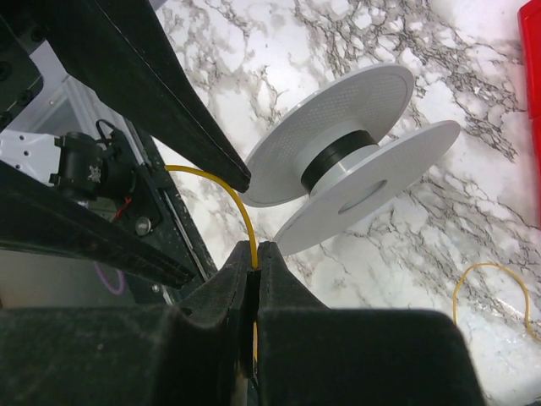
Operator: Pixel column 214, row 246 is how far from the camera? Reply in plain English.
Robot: Pixel column 214, row 246 sits 19.1 in from the camera.
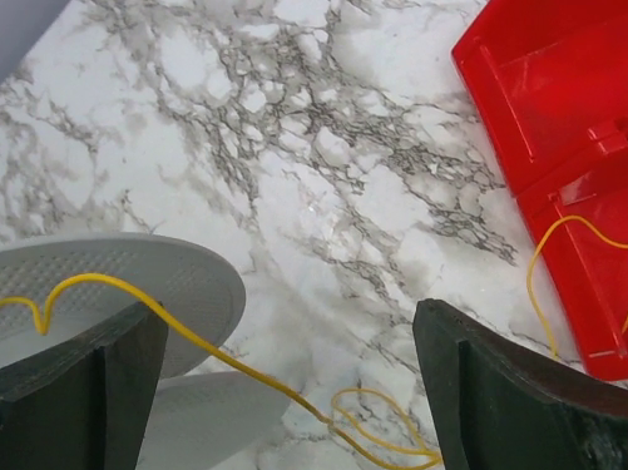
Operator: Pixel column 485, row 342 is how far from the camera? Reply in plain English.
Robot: Pixel column 485, row 342 sits 4.1 in from the camera.
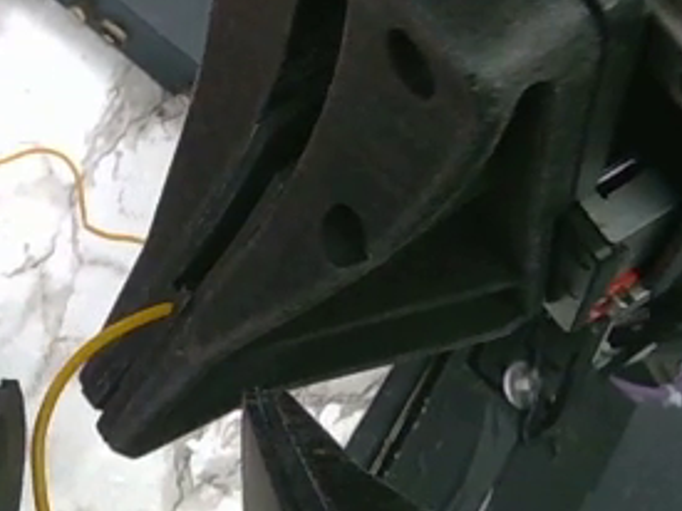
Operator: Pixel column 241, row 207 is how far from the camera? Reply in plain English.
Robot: Pixel column 241, row 207 sits 5.7 in from the camera.
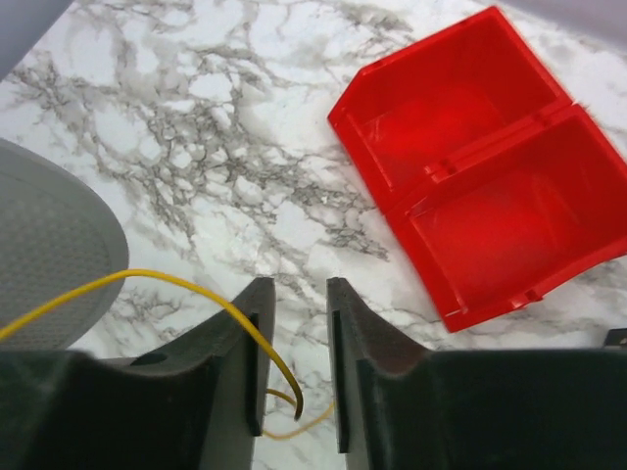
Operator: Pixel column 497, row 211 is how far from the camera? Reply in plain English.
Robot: Pixel column 497, row 211 sits 14.8 in from the camera.
